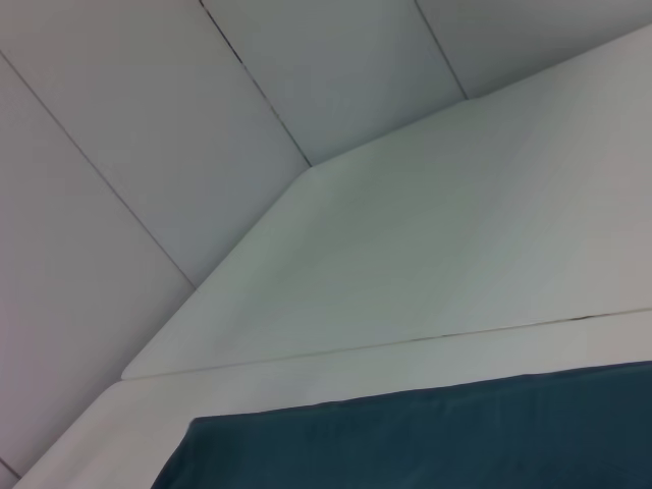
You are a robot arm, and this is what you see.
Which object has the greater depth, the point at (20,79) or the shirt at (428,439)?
point at (20,79)
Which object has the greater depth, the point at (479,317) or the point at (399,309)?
point at (399,309)
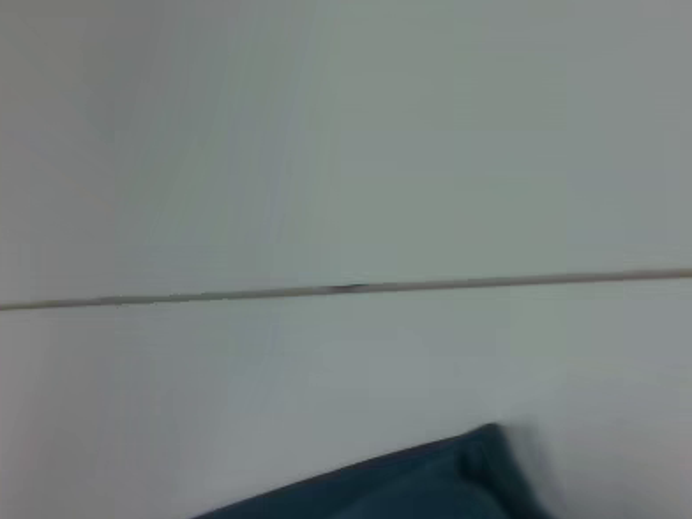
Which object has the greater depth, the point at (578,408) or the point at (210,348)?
point at (210,348)
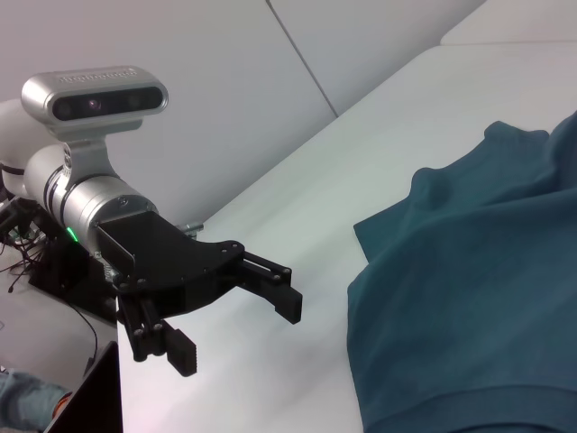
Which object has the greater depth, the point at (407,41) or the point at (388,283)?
point at (407,41)
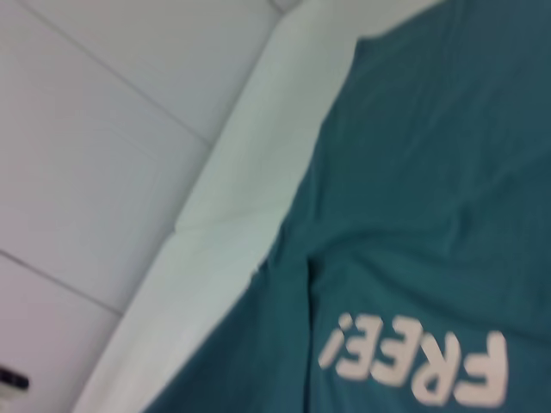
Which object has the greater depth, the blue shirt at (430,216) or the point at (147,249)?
point at (147,249)
